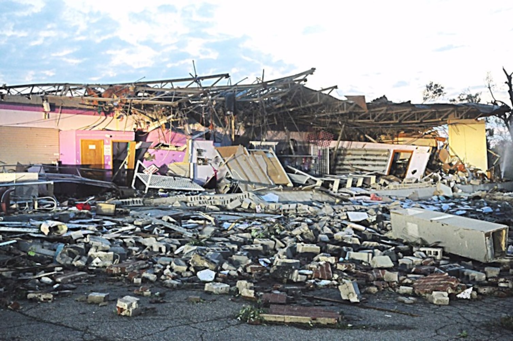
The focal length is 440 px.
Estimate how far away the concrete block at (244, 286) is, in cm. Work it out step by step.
Edges: (235, 286), (253, 286)
Actual span ≈ 23.5 cm
Span in the image = 253 − 235 = 18 px
Distance from the camera = focal length × actual span / span in the image = 440 × 23.5 / 18 = 574.4 cm
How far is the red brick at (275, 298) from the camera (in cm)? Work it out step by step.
Edges: (261, 298), (287, 298)
Actual span ≈ 31.2 cm
Span in the image = 287 − 261 = 26 px
Distance from the camera = focal length × actual span / span in the image = 440 × 31.2 / 26 = 528.0 cm
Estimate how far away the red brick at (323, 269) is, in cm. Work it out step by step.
Edges: (312, 273), (332, 273)
Actual span ≈ 29.2 cm
Span in the image = 332 − 312 = 20 px
Distance from the camera = focal length × actual span / span in the image = 440 × 29.2 / 20 = 642.4 cm
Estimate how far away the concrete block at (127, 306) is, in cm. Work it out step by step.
Edges: (115, 305), (139, 305)
Actual span ≈ 25.7 cm
Span in the image = 139 − 115 = 24 px
Distance from the camera = focal length × actual span / span in the image = 440 × 25.7 / 24 = 471.2 cm
